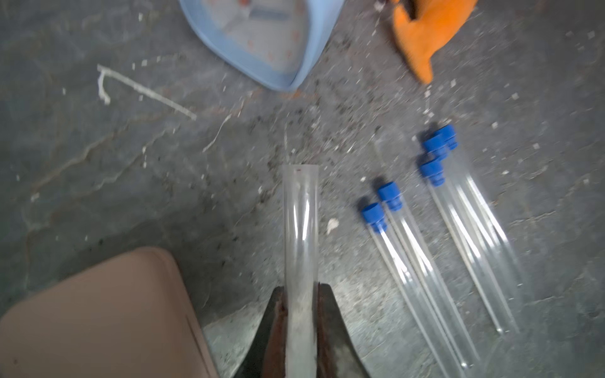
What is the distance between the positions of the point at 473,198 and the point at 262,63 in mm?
222

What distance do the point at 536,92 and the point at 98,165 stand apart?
0.431 metres

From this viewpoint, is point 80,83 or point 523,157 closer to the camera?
point 80,83

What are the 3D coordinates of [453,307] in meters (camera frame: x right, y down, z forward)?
(0.130, 0.103, 0.182)

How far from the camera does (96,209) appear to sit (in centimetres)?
13.6

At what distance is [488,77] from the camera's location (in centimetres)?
23.2

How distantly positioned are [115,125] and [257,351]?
164mm

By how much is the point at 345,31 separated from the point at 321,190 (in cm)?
14.4

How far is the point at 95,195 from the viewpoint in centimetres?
13.7

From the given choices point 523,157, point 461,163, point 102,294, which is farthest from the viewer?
point 523,157

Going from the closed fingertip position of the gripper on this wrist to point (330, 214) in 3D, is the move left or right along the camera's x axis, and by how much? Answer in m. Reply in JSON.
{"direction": "right", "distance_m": 0.023}

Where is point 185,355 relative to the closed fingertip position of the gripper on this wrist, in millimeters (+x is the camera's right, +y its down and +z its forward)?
(-62, 35, 15)

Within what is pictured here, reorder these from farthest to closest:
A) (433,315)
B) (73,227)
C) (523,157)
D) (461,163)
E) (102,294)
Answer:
(523,157) → (461,163) → (433,315) → (73,227) → (102,294)

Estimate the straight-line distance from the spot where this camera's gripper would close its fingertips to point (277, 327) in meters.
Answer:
0.028

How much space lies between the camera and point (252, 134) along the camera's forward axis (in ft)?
0.541

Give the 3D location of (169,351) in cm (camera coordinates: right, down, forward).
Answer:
(-6.8, 8.2, 10.9)

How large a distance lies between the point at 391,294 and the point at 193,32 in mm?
251

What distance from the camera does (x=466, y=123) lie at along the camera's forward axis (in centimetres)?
21.6

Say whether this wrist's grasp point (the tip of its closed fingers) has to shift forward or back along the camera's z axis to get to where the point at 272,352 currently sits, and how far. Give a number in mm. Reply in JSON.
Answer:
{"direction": "back", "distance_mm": 35}

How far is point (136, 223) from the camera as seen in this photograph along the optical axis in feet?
0.458

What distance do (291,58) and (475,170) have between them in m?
0.203

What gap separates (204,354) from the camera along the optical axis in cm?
12.6

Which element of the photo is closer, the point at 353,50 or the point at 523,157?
the point at 353,50

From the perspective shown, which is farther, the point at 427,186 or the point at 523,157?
the point at 523,157

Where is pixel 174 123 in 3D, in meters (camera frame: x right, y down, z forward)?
(-0.093, -0.039, 0.153)

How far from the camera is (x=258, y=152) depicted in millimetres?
164

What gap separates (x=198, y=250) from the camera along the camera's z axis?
0.145 m
